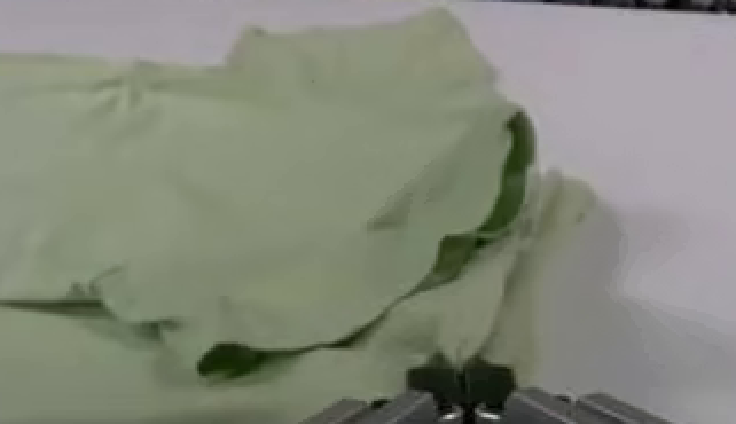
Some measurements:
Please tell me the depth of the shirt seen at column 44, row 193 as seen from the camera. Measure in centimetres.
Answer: 42.6 centimetres
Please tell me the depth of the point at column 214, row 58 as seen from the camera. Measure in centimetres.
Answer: 56.3 centimetres
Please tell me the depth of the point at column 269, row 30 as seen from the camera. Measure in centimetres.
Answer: 60.0 centimetres
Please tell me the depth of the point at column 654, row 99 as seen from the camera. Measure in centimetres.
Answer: 48.8 centimetres
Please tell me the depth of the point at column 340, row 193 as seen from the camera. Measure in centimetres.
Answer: 40.5 centimetres
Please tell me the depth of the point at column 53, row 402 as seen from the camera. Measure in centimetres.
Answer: 30.3 centimetres
